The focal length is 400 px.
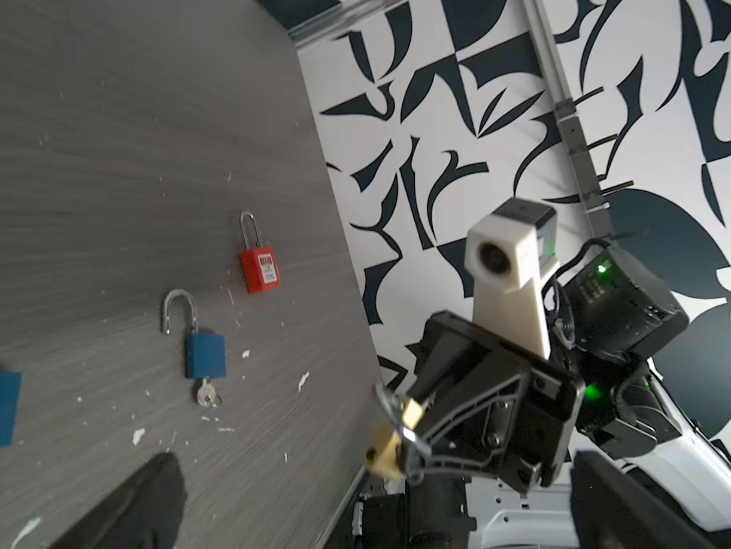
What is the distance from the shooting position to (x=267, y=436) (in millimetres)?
428

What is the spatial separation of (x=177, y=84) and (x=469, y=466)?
1.412ft

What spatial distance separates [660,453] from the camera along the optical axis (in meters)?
0.341

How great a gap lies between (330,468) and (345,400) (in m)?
0.104

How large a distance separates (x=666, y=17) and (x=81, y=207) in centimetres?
87.4

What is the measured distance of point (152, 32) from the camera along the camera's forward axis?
402mm

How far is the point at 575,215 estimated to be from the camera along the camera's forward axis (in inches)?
28.17

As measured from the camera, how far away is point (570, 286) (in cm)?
29.0

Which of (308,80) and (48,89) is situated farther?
(308,80)

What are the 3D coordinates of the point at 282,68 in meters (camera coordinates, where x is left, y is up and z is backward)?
(0.147, 0.345, -0.697)

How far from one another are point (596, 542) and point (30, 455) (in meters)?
0.280

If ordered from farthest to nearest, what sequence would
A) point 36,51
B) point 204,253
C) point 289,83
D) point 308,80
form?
point 308,80, point 289,83, point 204,253, point 36,51

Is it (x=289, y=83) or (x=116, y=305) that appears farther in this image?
(x=289, y=83)

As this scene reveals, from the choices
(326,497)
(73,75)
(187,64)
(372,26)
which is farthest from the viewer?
(372,26)

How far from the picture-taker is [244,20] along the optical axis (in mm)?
604

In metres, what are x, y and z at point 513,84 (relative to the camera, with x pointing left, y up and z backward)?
(-0.278, 0.333, -0.727)

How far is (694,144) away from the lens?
650 millimetres

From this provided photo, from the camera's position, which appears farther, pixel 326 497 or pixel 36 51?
pixel 326 497

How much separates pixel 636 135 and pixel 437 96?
35.5 centimetres

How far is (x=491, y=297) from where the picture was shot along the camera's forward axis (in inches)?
9.61

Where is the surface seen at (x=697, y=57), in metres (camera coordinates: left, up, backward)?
(-0.553, 0.338, -0.636)

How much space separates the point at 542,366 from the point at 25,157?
34.8 centimetres

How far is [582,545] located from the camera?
0.085 meters
